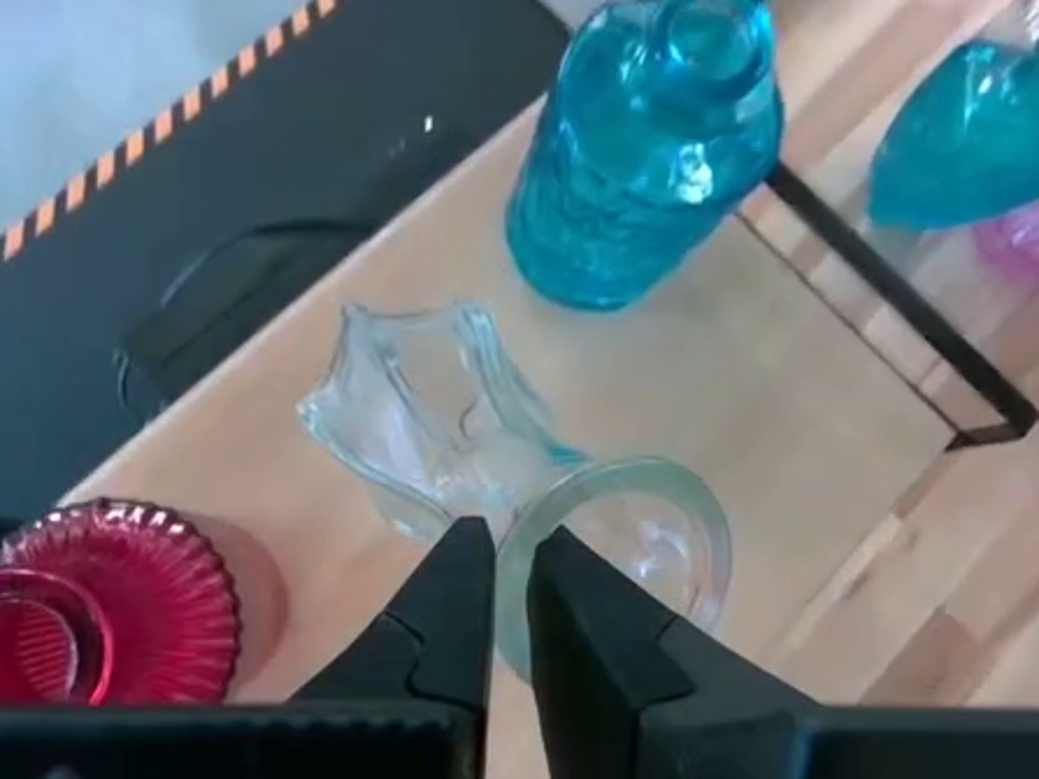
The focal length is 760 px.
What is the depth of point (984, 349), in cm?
44.6
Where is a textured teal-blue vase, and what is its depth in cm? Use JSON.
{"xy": [661, 117], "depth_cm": 17.9}
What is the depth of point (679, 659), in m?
0.066
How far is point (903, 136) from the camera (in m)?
0.414
